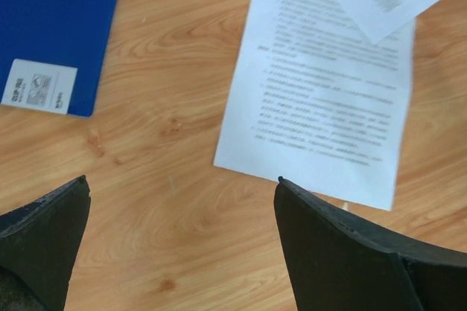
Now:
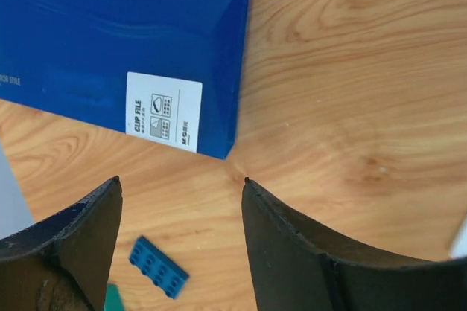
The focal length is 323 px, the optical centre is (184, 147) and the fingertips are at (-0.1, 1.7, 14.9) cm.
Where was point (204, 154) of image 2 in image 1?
[73, 114]
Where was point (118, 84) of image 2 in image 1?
[0, 68]
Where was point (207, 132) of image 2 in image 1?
[77, 100]
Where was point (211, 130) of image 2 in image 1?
[80, 99]
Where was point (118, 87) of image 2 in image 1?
[1, 70]
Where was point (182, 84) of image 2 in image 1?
[61, 68]
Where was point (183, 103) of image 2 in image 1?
[60, 80]
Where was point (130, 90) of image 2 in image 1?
[14, 71]
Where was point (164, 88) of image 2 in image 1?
[45, 71]
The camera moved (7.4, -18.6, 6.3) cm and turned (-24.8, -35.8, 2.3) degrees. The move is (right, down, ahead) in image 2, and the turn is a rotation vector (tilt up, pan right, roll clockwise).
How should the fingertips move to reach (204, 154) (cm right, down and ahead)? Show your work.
In image 1: (73, 114)
Lens distortion: small
With the camera's turn undone = (73, 114) rotated by (24.8, 35.8, -2.3) degrees = (280, -46)
Parallax in y = -46 − 154 = -200 px
Pixels from centre = -46 − 147 = -193 px
Depth = (focal length × move down − pixels from centre × move ahead) / parallax = (323 × (-18.6) − (-193) × 6.3) / (-200) = (-6007.8 − (-1215.9)) / (-200) = -4791.9 / (-200) = 24.0 cm
Right of the camera = (x − centre x) × depth / focal length = (204 − 184) × 24.0 / 323 = 1.5 cm
Down from the camera = (y − centre y) × depth / focal length = (154 − 147) × 24.0 / 323 = 0.5 cm
Offset = (right, down, depth) − fingertips = (1.5, 0.5, 24.0) − (-0.1, 1.7, 14.9) = (1.6, -1.2, 9.1) cm
Would the fingertips close on that exact spot? no
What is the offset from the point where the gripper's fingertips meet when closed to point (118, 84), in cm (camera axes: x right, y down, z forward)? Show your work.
In image 1: (0, 68)
Lens distortion: small
With the camera's turn undone = (0, 68) rotated by (24.8, 35.8, -2.3) degrees = (202, -82)
Parallax in y = -82 − 84 = -166 px
Pixels from centre = -82 − 147 = -229 px
Depth = (focal length × move down − pixels from centre × move ahead) / parallax = (323 × (-18.6) − (-229) × 6.3) / (-166) = (-6007.8 − (-1442.7)) / (-166) = -4565.1 / (-166) = 27.5 cm
Right of the camera = (x − centre x) × depth / focal length = (118 − 184) × 27.5 / 323 = -5.6 cm
Down from the camera = (y − centre y) × depth / focal length = (84 − 147) × 27.5 / 323 = -5.4 cm
Offset = (right, down, depth) − fingertips = (-5.6, -5.4, 27.5) − (-0.1, 1.7, 14.9) = (-5.5, -7.1, 12.6) cm
Would the fingertips close on that exact spot? no
